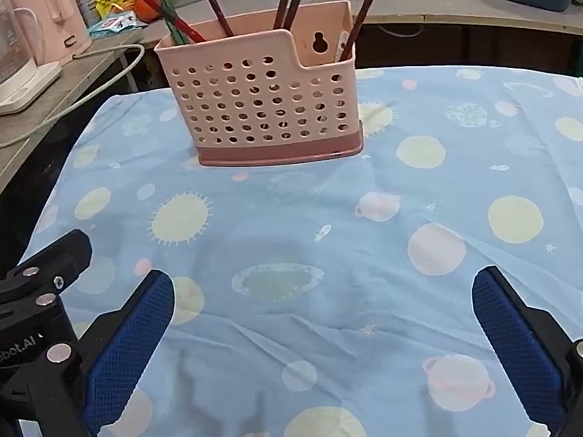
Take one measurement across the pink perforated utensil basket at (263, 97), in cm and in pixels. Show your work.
Real span ≈ 15.9 cm
Edges: (250, 12), (269, 164)
Span in pixels = √((269 - 250)² + (164 - 12)²) = 153 px
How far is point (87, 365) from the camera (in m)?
0.057
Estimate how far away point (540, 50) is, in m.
0.706
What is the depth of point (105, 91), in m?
0.624
